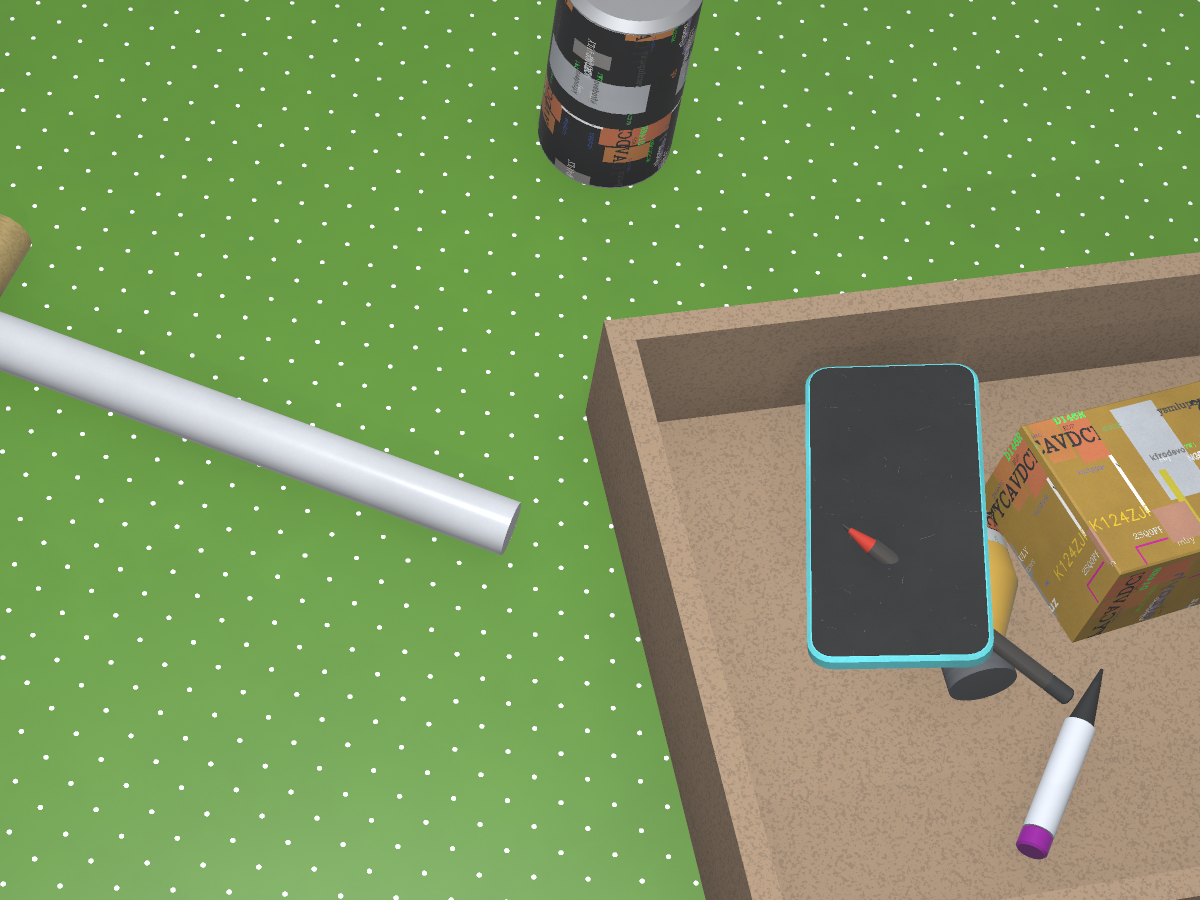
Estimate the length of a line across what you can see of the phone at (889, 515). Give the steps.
True size ~ 7.5 cm
Opposite edges: (806, 517), (985, 514)
Size in pixels = sqrt((985 - 806)**2 + (517 - 514)**2) = 179 px
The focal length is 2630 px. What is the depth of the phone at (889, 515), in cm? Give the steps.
Depth = focal length * true size / size in pixels = 2630 * 7.5 / 179 = 110.2 cm
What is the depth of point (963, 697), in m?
1.131
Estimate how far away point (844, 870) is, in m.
1.101
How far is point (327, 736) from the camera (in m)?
1.110
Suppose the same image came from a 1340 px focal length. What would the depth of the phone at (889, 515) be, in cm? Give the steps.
Depth = focal length * true size / size in pixels = 1340 * 7.5 / 179 = 56.1 cm
